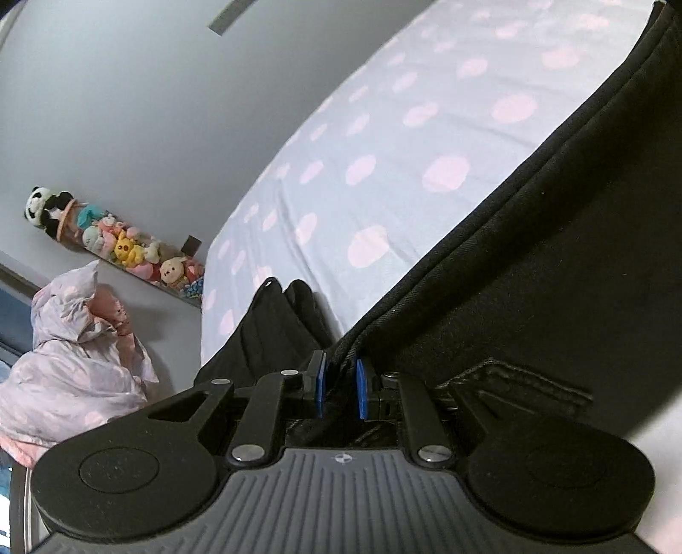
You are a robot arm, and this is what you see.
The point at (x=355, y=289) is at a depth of 0.390m.
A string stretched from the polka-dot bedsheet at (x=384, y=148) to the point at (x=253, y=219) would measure 0.406m.
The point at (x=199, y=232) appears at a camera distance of 1.736m.
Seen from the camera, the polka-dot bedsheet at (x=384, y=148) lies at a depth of 0.478m.
